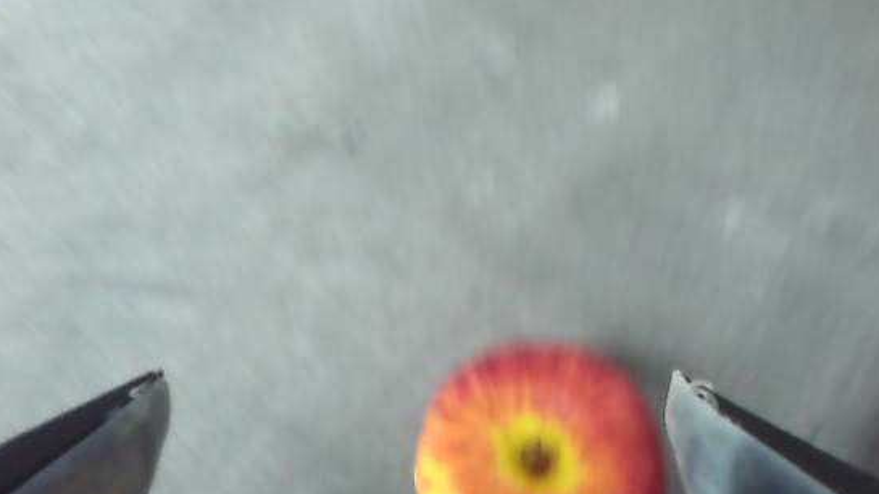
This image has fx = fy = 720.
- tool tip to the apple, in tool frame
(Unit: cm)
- right 2.7cm, then down 4.7cm, then forward 3.6cm
